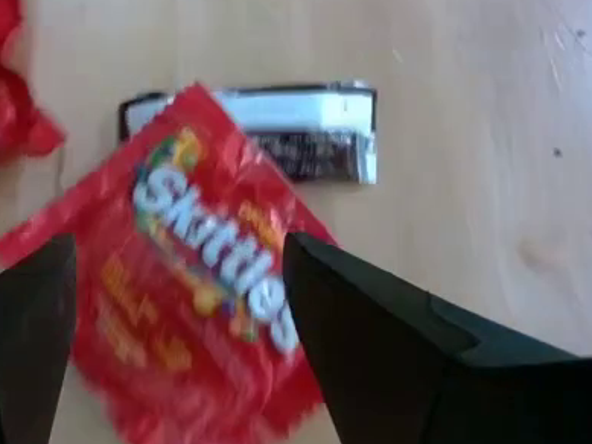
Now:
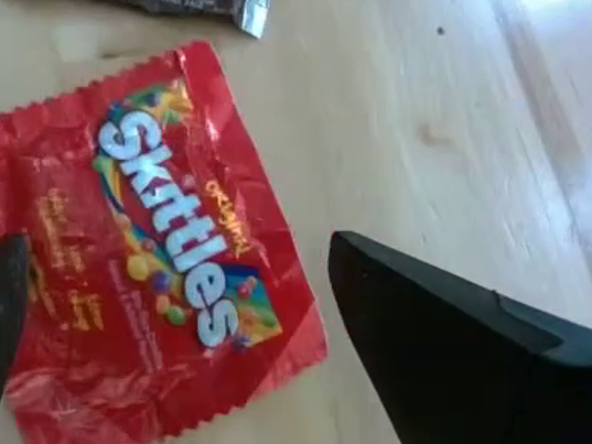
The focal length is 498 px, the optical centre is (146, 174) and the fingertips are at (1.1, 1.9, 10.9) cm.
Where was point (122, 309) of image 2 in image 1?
[200, 341]
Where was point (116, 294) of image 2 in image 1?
[192, 329]
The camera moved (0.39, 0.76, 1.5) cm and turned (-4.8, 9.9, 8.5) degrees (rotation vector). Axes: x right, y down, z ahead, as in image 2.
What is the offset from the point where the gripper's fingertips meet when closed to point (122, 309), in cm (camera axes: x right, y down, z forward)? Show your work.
In image 1: (200, 341)
Lens distortion: too large to triangulate
Estimated depth ≈ 11.0 cm
Right of the camera = (x − centre x) × depth ÷ focal length = (122 − 146) × 11.0 ÷ 498 = -0.5 cm
Down from the camera = (y − centre y) × depth ÷ focal length = (309 − 174) × 11.0 ÷ 498 = 3.0 cm
From the fingertips = (right, down, depth) − fingertips = (-0.5, 3.0, 11.0) − (1.1, 1.9, 10.9) = (-1.6, 1.1, 0.1) cm
Between the fingers? maybe
